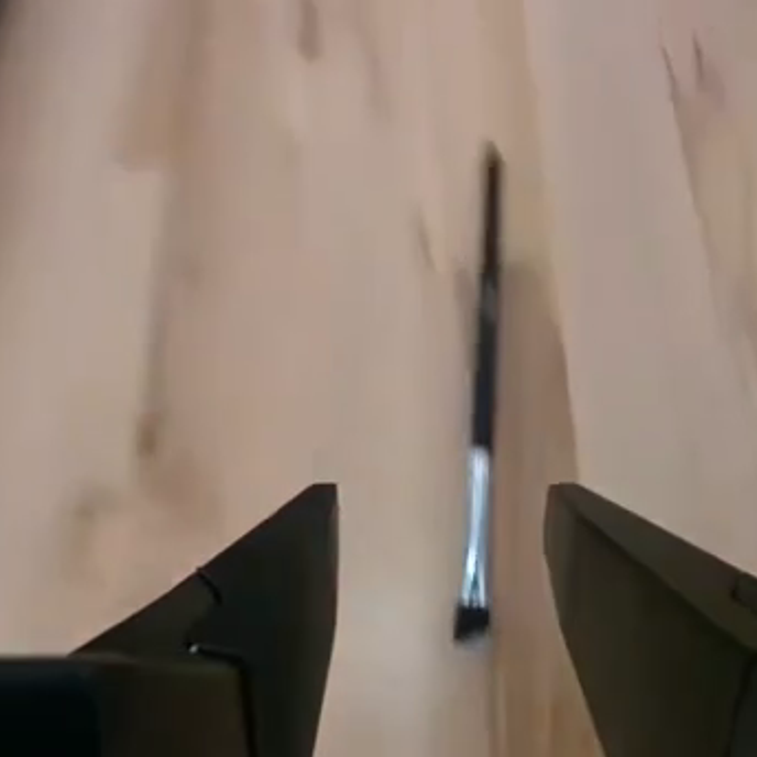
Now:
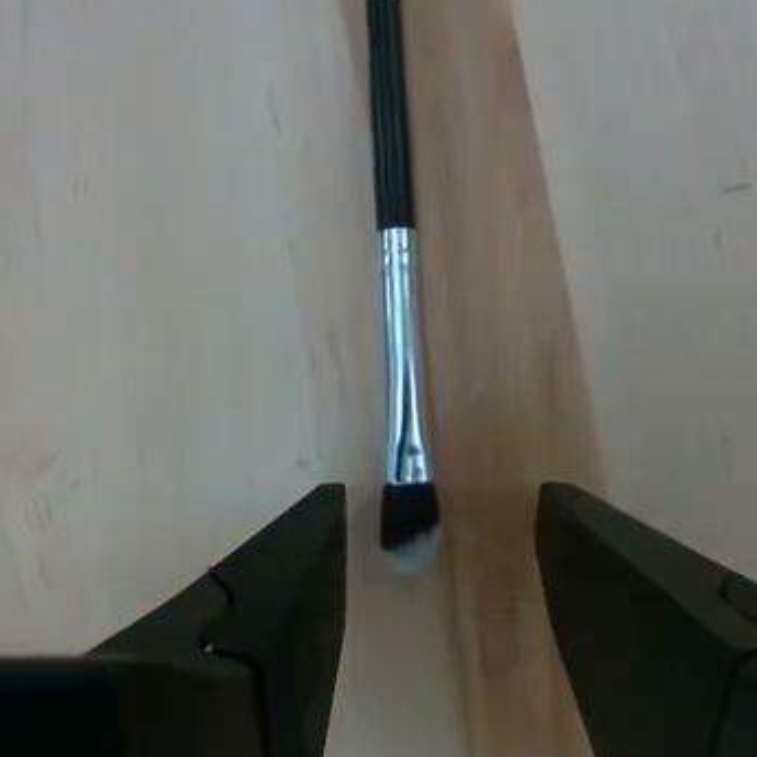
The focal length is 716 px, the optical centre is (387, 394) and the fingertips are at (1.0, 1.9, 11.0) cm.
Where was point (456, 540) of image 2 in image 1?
[500, 647]
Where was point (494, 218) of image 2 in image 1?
[539, 454]
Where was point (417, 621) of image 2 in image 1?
[468, 693]
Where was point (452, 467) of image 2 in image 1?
[502, 605]
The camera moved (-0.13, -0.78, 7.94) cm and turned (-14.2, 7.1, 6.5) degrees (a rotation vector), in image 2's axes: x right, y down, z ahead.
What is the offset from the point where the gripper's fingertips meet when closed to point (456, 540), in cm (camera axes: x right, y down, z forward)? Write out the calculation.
Same point in image 1: (500, 647)
Lens distortion: small
Without the rotation = (500, 647) rotated by (14.2, -7.1, -6.5) degrees = (423, 450)
Shift in y = 450 - 540 = -90 px
Pixels from centre = 450 - 394 = 56 px
Depth = (focal length · move down - pixels from centre · move ahead) / shift = (716 · (-0.78) - 56 · 7.94) / (-90) = (-558.48 - 444.64) / (-90) = -1003.12 / (-90) = 11.1 cm
Right of the camera = (x - centre x) · depth / focal length = (456 - 387) · 11.1 / 716 = 1.1 cm
Down from the camera = (y - centre y) · depth / focal length = (540 - 394) · 11.1 / 716 = 2.3 cm
From the fingertips = (right, down, depth) - fingertips = (1.1, 2.3, 11.1) - (1.0, 1.9, 11.0) = (0.1, 0.4, 0.1) cm
Is that point where the fingertips would close? yes
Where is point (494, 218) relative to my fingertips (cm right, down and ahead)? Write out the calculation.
Same point in image 1: (539, 454)
Lens distortion: small
Without the rotation = (539, 454) rotated by (14.2, -7.1, -6.5) degrees = (445, 263)
Shift in x = 445 - 494 = -49 px
Pixels from centre = 445 - 387 = 58 px
Depth = (focal length · move right - pixels from centre · move ahead) / shift = (716 · (-0.13) - 58 · 7.94) / (-49) = (-93.08 - 460.52) / (-49) = -553.6 / (-49) = 11.3 cm
Right of the camera = (x - centre x) · depth / focal length = (494 - 387) · 11.3 / 716 = 1.7 cm
Down from the camera = (y - centre y) · depth / focal length = (218 - 394) · 11.3 / 716 = -2.8 cm
From the fingertips = (right, down, depth) - fingertips = (1.7, -2.8, 11.3) - (1.0, 1.9, 11.0) = (0.7, -4.7, 0.3) cm
Is that point where the fingertips would close? no
